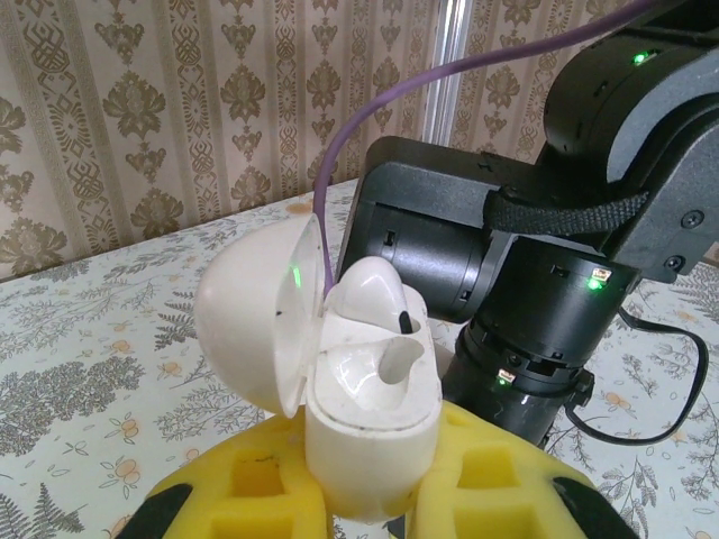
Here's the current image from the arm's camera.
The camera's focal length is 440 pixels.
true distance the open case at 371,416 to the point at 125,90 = 55 centimetres.
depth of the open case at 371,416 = 6 centimetres.
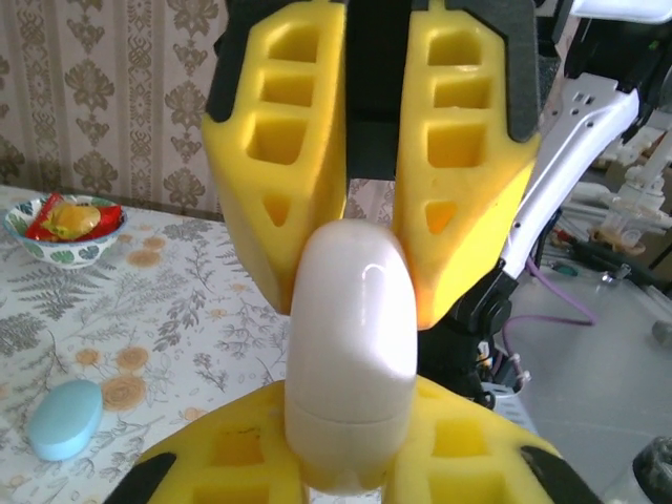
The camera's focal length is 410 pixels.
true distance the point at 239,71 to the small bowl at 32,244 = 46 centimetres.
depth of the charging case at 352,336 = 6 centimetres.
